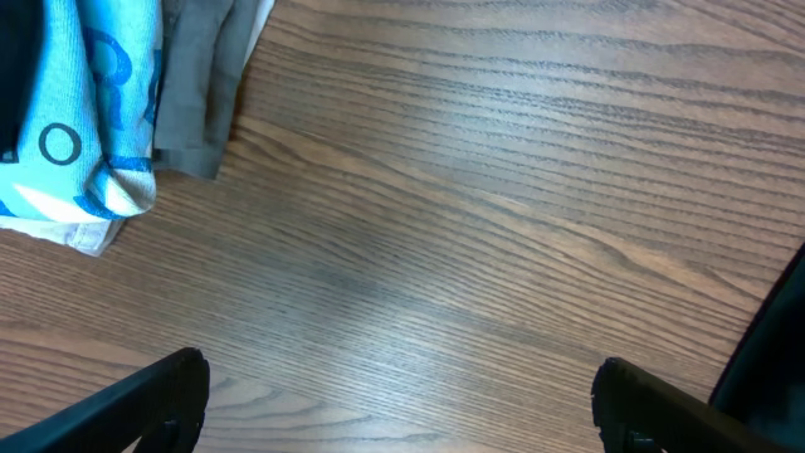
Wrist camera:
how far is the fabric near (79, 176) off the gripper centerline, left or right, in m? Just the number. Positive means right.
-0.113

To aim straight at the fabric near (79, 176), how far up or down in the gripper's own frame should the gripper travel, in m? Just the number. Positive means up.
0.026

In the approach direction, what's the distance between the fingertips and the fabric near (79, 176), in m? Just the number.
0.064

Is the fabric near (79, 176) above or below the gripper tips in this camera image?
above

